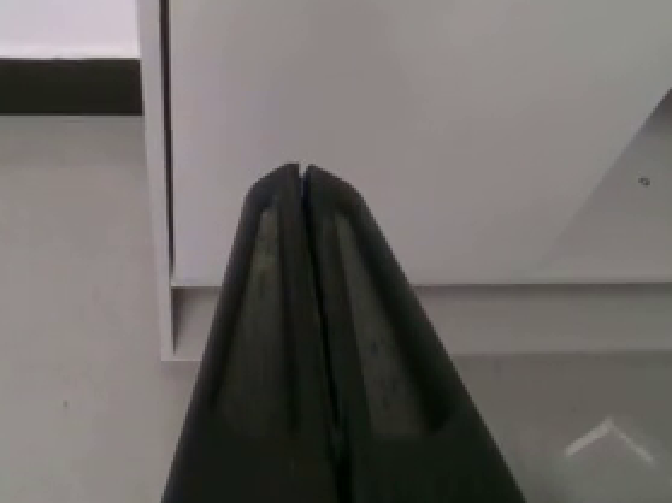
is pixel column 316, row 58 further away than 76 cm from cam No.
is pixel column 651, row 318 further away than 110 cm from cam No.
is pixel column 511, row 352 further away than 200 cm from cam No.
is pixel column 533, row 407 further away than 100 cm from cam No.
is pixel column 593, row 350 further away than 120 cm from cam No.
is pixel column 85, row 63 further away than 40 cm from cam Yes.
